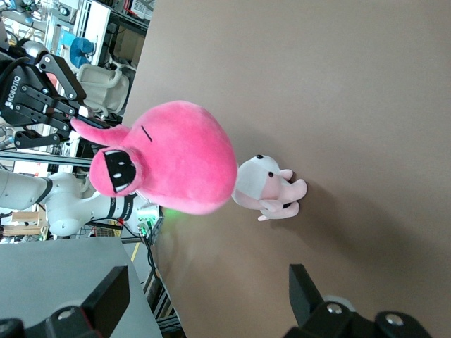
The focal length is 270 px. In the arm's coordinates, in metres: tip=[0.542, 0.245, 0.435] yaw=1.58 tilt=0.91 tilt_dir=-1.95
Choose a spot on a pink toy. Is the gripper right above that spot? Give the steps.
Pink toy: pixel (174, 158)
Where the gripper would land: (423, 234)
Offset right in the image ≈ -0.048 m
Offset up in the image ≈ 0.077 m
Image right, in the arm's axes = (cos(yaw), sin(yaw)) = (cos(1.58), sin(1.58)) = (-0.009, 1.000)
Image up, in the arm's axes = (-sin(yaw), cos(yaw)) = (-1.000, -0.009)
Move = offset right * image right + offset up * image up = -0.048 * (-0.009, 1.000) + 0.077 * (-1.000, -0.009) = (-0.077, -0.049) m
Goal = tip + move = (0.542, 0.245) + (-0.077, -0.049) = (0.465, 0.196) m
Distance to move = sqrt((-0.077)^2 + (-0.049)^2) = 0.091 m
Lined up (within 0.02 m)? 0.091 >= 0.02, so no
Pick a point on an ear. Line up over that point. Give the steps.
Ear: pixel (275, 205)
Where the gripper would land: (423, 234)
Offset right in the image ≈ -0.201 m
Offset up in the image ≈ 0.055 m
Image right, in the arm's axes = (cos(yaw), sin(yaw)) = (cos(1.58), sin(1.58)) = (-0.009, 1.000)
Image up, in the arm's axes = (-sin(yaw), cos(yaw)) = (-1.000, -0.009)
Move = offset right * image right + offset up * image up = -0.201 * (-0.009, 1.000) + 0.055 * (-1.000, -0.009) = (-0.053, -0.201) m
Goal = tip + move = (0.542, 0.245) + (-0.053, -0.201) = (0.489, 0.044) m
Distance to move = sqrt((-0.053)^2 + (-0.201)^2) = 0.208 m
Lined up to begin with (within 0.02 m)? 0.208 >= 0.02, so no
